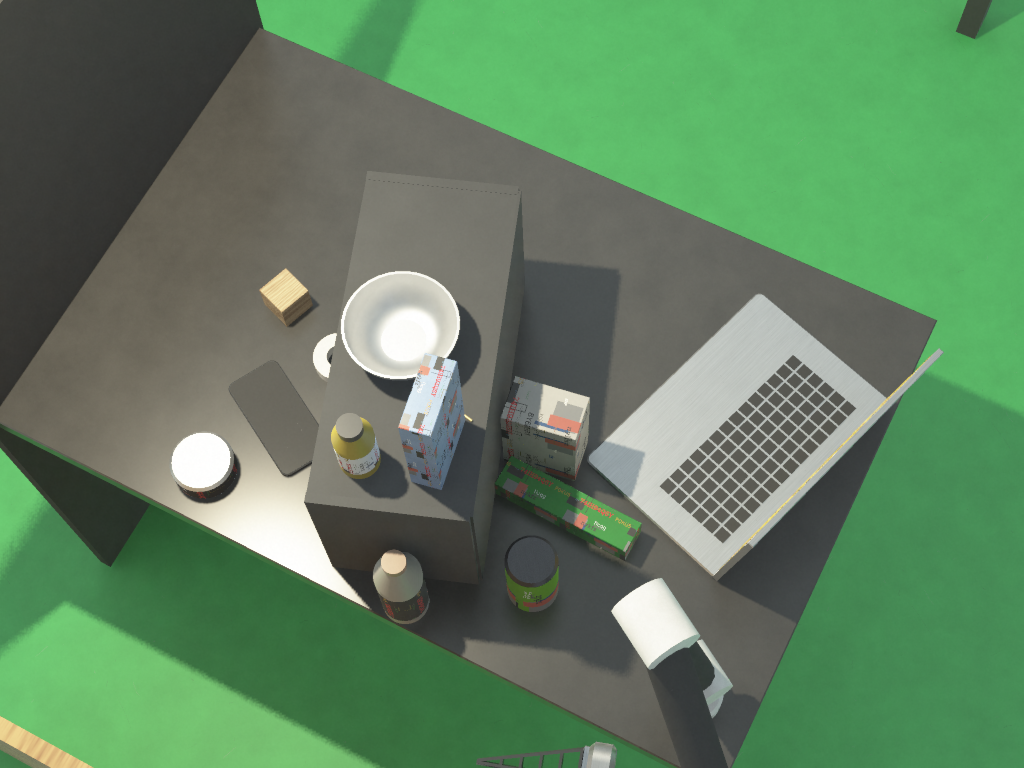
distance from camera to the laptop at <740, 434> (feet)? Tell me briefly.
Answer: 7.1 feet or so.
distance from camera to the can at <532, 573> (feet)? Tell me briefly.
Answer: 6.5 feet or so.
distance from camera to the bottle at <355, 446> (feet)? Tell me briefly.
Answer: 5.9 feet or so.
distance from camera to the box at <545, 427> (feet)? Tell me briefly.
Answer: 6.6 feet or so.
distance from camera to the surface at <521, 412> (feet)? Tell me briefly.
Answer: 6.7 feet or so.
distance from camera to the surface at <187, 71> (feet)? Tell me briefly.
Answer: 7.6 feet or so.
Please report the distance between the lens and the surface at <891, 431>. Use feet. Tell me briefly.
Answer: Looks like 9.5 feet.
